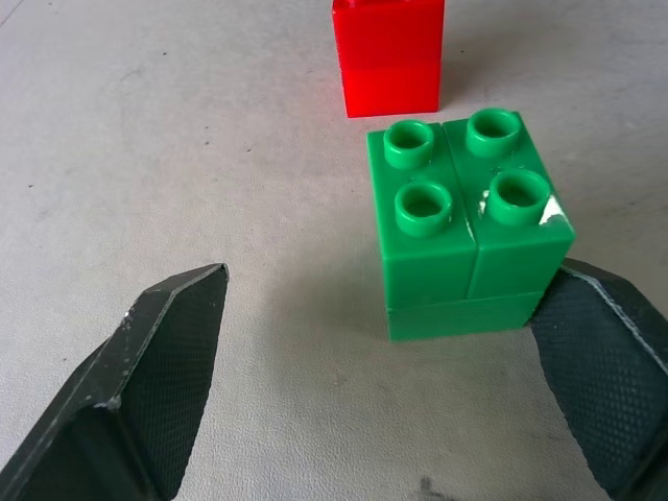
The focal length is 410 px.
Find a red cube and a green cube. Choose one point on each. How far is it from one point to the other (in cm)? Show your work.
Red cube: pixel (388, 57), depth ~ 12.1 cm
Green cube: pixel (464, 224), depth ~ 7.1 cm
Offset across the image ~ 5.3 cm
Depth offset = 12.1 - 7.1 = 5.0 cm
Straight-line distance = sqrt(offset across the image**2 + depth offset**2) = sqrt(5.3**2 + 5.0**2) = 7.3 cm
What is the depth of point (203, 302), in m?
0.08
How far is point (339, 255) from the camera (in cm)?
11.3
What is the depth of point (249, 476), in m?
0.09
